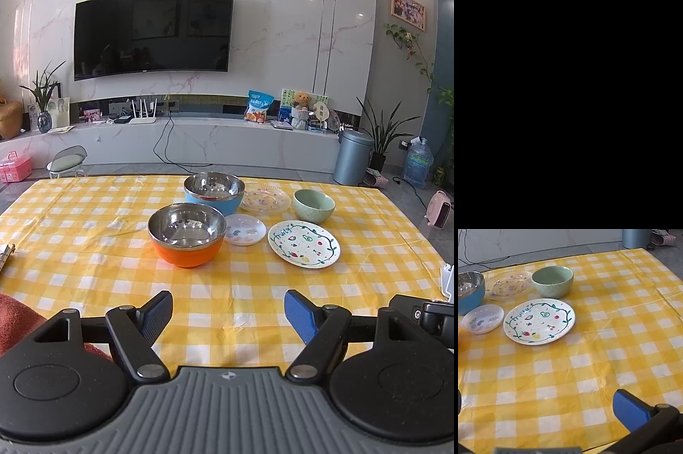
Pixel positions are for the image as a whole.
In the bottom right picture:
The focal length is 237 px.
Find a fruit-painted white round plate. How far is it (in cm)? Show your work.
Pixel: (539, 320)
Opposite edges: (503, 329), (575, 314)
Size in the image = sqrt((575 - 503)^2 + (329 - 314)^2) = 74 px
Physical size: about 15.0 cm
Depth = focal length * physical size / size in the image = 237 * 15.0 / 74 = 48.0 cm
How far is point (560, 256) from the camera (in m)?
1.723
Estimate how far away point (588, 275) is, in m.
0.624
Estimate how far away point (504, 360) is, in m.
0.429
